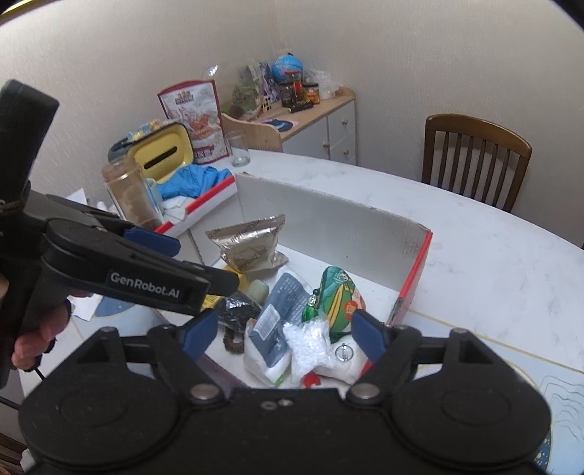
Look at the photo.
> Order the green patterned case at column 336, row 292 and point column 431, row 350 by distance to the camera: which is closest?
point column 431, row 350
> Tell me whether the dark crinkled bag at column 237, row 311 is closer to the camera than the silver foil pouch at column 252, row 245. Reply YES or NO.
YES
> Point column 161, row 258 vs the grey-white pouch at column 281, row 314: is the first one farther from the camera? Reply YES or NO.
NO
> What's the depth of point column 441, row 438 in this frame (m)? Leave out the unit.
0.04
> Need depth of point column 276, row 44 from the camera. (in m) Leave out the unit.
0.98
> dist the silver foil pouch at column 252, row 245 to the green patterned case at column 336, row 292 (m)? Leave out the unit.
0.11
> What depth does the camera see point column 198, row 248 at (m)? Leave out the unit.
0.37
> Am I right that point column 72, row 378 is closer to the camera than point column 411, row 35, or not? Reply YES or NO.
YES
